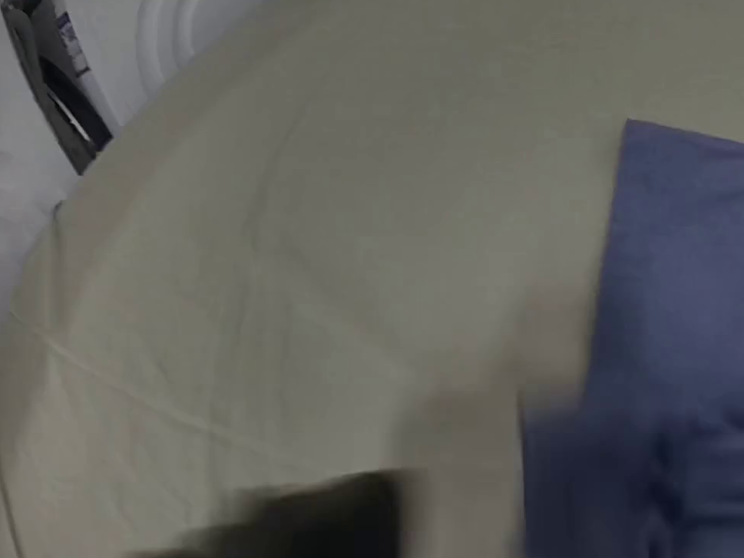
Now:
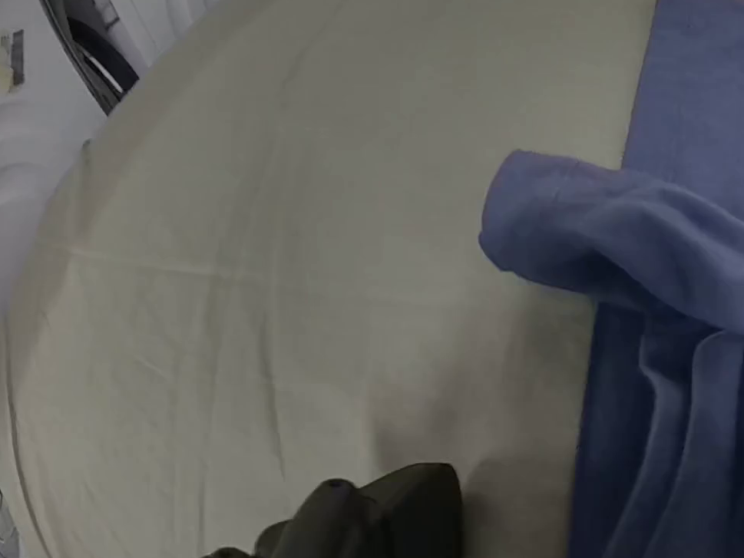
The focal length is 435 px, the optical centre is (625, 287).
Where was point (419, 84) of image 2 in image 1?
[390, 242]
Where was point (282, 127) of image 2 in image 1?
[257, 270]
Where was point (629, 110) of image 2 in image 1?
[595, 295]
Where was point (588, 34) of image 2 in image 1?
[555, 189]
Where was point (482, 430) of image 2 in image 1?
out of view
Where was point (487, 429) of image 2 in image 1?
out of view
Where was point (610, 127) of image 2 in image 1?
[576, 316]
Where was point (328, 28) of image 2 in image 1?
[295, 139]
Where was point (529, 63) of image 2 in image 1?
[497, 227]
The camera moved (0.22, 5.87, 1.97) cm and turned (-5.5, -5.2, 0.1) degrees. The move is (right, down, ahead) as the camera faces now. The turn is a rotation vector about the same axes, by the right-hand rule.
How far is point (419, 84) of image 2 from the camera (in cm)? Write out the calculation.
Match in image 1: (390, 242)
Lens distortion: too large to triangulate
Estimated depth ≈ 18.4 cm
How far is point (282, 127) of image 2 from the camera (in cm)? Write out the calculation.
Match in image 1: (257, 270)
Lens distortion: too large to triangulate
Estimated depth ≈ 17.5 cm
